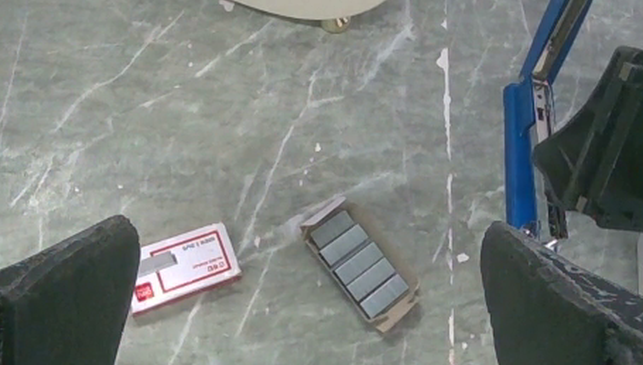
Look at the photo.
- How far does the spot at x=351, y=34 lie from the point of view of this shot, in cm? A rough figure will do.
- Approx. 48 centimetres
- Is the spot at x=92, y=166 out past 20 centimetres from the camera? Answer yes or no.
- Yes
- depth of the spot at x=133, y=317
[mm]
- Approx. 372 millimetres
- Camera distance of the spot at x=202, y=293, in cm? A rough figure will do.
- Approx. 39 centimetres
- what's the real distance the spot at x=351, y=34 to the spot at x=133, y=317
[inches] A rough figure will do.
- Approx. 10 inches
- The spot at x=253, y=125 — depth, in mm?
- Approx. 437 millimetres
